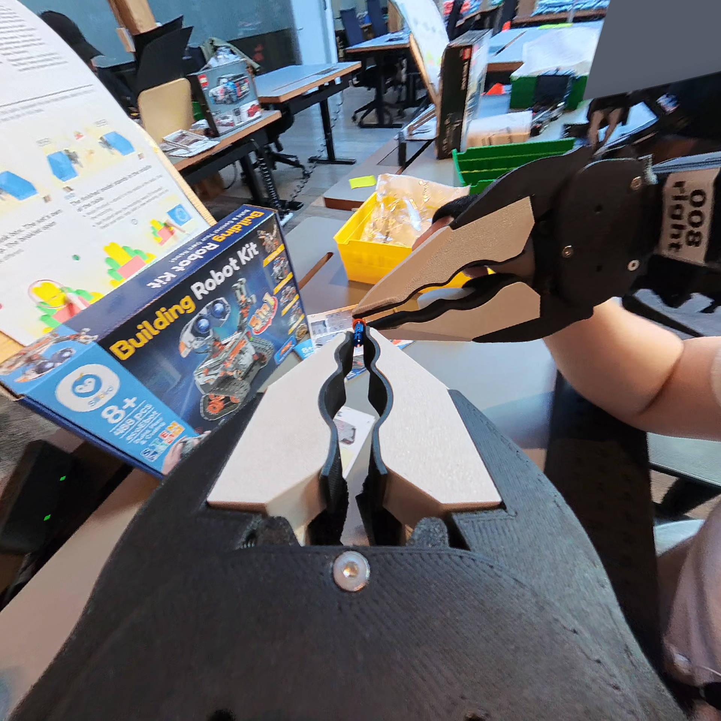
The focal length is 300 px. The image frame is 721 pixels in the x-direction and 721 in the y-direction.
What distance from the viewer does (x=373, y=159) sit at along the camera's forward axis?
3.552ft

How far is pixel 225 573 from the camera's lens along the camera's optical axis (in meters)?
0.050

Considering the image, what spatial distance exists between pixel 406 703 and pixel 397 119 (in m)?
5.129

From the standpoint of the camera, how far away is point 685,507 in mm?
484

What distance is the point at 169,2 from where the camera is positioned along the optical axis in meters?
3.303

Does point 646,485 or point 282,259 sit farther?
point 282,259

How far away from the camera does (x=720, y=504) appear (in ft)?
0.991

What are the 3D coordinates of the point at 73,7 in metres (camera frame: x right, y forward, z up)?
(-2.516, 2.651, 3.095)

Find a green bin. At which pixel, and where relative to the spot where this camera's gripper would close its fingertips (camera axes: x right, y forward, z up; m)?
(507, 156), offset (0.367, 0.601, 0.494)

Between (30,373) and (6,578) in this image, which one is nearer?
(30,373)

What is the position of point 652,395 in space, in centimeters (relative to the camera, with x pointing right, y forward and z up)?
(29.8, 30.9, -3.6)

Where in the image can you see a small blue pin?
[358, 335]

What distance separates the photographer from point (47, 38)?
33.4cm

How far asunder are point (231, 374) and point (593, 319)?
43.0 cm

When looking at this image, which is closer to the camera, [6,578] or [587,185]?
[587,185]

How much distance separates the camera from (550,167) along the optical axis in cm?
14.3

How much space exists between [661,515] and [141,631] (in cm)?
76.9

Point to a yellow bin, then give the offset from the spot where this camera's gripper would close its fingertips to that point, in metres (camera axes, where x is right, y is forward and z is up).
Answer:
(362, 253), offset (0.005, 0.432, 0.192)

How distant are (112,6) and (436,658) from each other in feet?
11.723

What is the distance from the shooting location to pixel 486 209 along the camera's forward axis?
0.146 m

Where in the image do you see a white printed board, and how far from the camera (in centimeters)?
(58, 175), 33.1 centimeters
